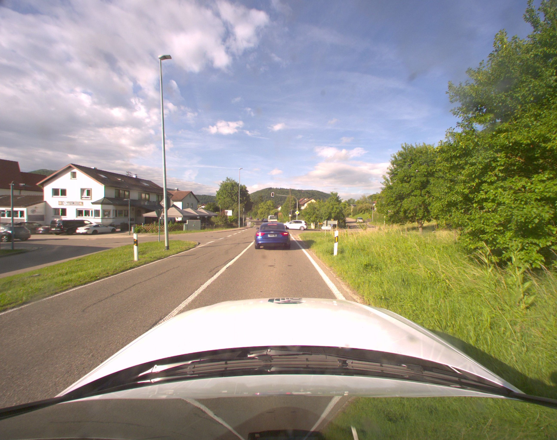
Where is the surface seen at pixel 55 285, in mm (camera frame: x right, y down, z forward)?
(-5549, 1604, 5089)

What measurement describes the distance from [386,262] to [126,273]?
26.4 ft

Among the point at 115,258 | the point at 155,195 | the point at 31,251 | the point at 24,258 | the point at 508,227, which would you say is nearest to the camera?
the point at 508,227

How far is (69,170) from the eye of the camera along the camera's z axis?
105 feet

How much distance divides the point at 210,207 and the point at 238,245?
46538 mm

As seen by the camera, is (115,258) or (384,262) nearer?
(384,262)

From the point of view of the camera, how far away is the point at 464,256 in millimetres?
7264

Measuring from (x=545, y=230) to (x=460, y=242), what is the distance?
1577 mm

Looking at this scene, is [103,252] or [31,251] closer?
[103,252]

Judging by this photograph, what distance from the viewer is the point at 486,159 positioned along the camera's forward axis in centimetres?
527

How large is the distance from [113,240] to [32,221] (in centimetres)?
2214

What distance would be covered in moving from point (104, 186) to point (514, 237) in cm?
4184

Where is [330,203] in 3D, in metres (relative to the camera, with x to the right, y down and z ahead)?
(8.35, -2.58, 36.00)

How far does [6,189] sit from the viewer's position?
43.4 meters

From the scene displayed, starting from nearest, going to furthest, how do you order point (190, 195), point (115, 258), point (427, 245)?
point (427, 245)
point (115, 258)
point (190, 195)

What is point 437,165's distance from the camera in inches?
219

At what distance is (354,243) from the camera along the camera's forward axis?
990 centimetres

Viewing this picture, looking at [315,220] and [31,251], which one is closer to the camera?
[31,251]

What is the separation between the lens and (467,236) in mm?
5278

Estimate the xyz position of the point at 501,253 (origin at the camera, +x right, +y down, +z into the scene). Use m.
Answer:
(4.54, 0.71, 4.31)

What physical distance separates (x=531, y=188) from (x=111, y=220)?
41284 millimetres

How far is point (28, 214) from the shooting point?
3067 centimetres

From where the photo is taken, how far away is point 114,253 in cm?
1296
